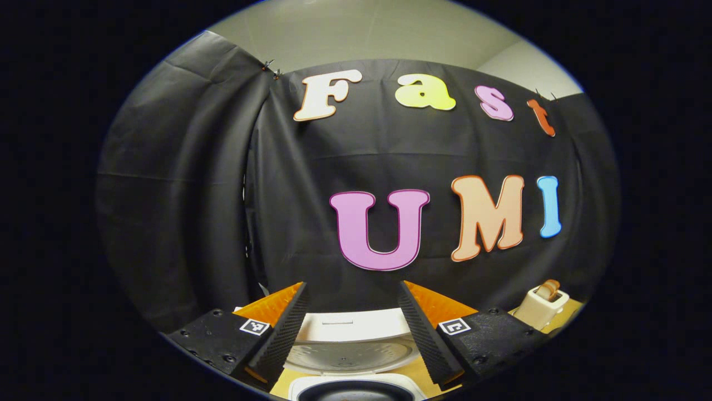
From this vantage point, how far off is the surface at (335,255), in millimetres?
approximately 505 mm
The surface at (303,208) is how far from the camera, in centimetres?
approximately 54.5 cm
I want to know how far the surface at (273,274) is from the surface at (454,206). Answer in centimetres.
approximately 61.7 cm
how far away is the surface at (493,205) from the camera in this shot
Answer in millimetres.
approximately 409 mm
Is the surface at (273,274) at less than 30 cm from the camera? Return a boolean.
false
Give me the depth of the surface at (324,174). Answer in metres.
approximately 0.546 m
